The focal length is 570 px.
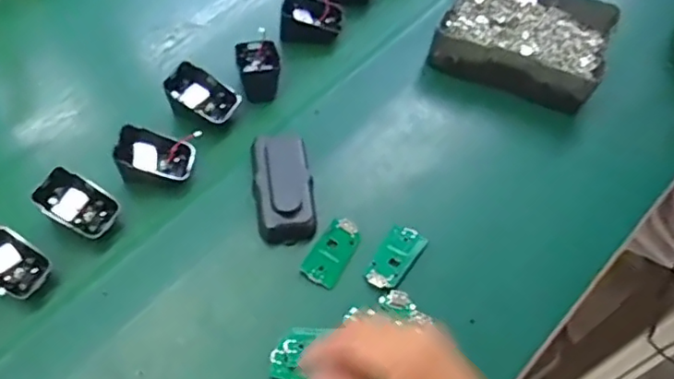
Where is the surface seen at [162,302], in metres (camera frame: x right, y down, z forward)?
(-0.144, 0.093, 0.444)

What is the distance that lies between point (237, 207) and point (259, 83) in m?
0.141

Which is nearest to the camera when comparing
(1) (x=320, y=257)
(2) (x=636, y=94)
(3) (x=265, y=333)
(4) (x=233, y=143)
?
(3) (x=265, y=333)

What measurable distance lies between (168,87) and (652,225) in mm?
639

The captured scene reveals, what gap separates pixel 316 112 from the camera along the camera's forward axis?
58.4 cm

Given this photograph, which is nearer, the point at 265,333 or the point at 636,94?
the point at 265,333

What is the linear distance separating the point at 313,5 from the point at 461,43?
16.4cm

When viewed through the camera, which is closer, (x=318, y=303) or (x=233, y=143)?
(x=318, y=303)

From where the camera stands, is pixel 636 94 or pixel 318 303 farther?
pixel 636 94

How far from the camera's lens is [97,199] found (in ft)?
1.580

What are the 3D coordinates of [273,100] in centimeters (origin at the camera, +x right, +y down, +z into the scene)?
(-6.8, -9.0, 59.6)

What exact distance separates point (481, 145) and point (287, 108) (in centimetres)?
19.3

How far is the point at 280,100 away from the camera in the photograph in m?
0.598

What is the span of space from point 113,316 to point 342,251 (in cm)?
19.8

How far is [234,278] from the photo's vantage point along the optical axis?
0.466 meters

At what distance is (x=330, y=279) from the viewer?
473 millimetres

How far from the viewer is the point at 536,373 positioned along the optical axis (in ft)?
3.672

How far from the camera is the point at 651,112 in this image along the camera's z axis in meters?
0.630

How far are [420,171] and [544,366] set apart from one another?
68.9 centimetres

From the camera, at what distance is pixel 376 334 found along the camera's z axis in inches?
13.48

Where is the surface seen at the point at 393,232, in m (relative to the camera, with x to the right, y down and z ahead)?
(0.047, 0.040, 0.510)

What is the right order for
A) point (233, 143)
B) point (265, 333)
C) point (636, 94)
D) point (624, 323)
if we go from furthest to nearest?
point (624, 323) → point (636, 94) → point (233, 143) → point (265, 333)

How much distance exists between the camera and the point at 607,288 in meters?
1.030
